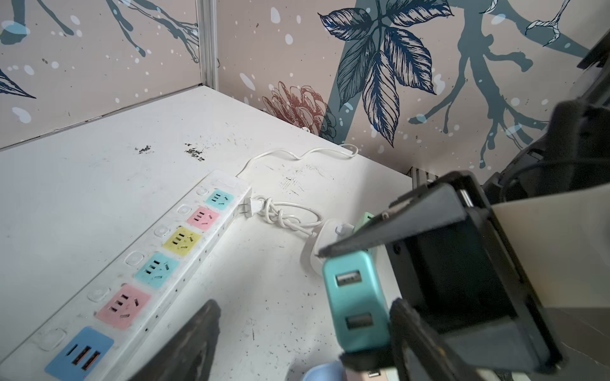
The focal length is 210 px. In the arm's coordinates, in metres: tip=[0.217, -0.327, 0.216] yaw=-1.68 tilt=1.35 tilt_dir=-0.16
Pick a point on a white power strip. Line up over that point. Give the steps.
White power strip: at (87, 340)
Going straight down, the gripper lands: below the image
Gap right in the image ≈ -0.165 m
Gap up in the image ≈ 0.030 m
Image right, in the arm's axes = (cos(yaw), sin(yaw)) = (cos(-1.68), sin(-1.68)) = (-0.109, -0.994)
Image up, in the arm's axes = (-sin(yaw), cos(yaw)) = (0.994, -0.109)
Move = gap right × image right + gap up × image up = -0.165 × (-0.109, -0.994) + 0.030 × (0.994, -0.109) = (0.048, 0.161) m
Goal = tip + move = (0.217, -0.327) + (0.048, 0.161) = (0.265, -0.166) m
Length of the move = √(0.048² + 0.161²) = 0.168 m
Lined up before the move (within 0.02 m)? 0.168 ≥ 0.02, so no
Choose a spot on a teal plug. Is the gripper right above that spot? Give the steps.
Teal plug: at (356, 299)
Going straight down, the gripper lands: below the image
Gap right in the image ≈ 0.027 m
Gap up in the image ≈ 0.005 m
Image right, in the arm's axes = (cos(yaw), sin(yaw)) = (cos(-1.68), sin(-1.68)) = (-0.109, -0.994)
Image up, in the arm's axes = (-sin(yaw), cos(yaw)) = (0.994, -0.109)
Move = gap right × image right + gap up × image up = 0.027 × (-0.109, -0.994) + 0.005 × (0.994, -0.109) = (0.002, -0.027) m
Goal = tip + move = (0.217, -0.327) + (0.002, -0.027) = (0.219, -0.354) m
Length of the move = √(0.002² + (-0.027)²) = 0.027 m
Lined up (within 0.02 m)? 0.027 ≥ 0.02, so no
